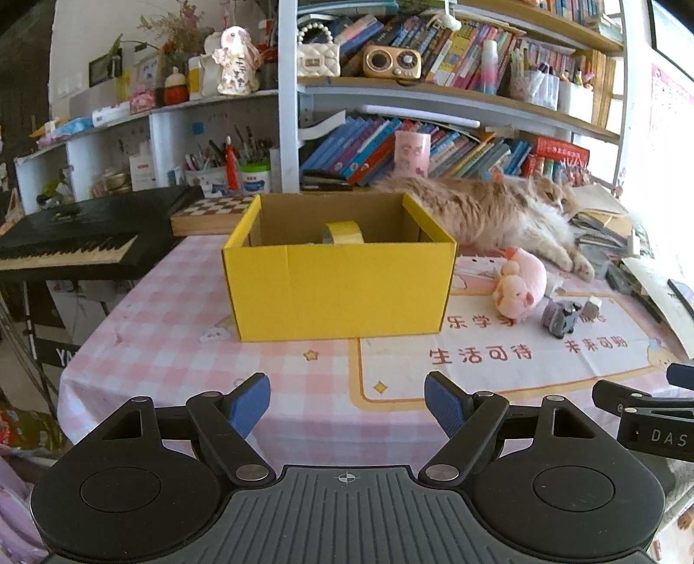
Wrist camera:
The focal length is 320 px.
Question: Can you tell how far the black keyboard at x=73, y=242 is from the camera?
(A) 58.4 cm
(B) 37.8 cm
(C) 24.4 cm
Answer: (A)

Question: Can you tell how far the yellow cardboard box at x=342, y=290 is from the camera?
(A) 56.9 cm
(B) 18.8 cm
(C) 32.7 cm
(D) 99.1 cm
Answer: (C)

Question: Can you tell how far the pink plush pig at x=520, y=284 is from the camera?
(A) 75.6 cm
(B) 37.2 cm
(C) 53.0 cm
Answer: (B)

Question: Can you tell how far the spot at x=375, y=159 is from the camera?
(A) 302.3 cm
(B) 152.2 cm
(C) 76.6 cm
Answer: (C)

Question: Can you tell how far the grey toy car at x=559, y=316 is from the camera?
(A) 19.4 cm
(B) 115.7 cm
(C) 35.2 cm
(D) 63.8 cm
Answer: (C)

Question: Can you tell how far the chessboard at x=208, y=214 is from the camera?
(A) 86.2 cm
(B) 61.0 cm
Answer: (B)

